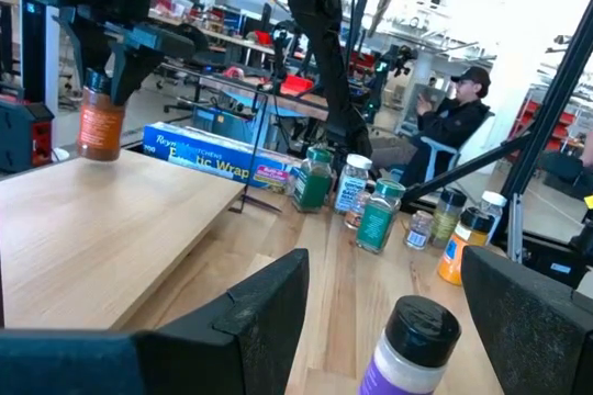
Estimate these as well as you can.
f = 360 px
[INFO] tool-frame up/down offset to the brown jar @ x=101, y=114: Up by 9 millimeters.
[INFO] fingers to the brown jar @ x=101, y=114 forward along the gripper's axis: 327 millimeters.
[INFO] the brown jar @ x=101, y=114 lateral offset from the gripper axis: Left by 303 millimeters.
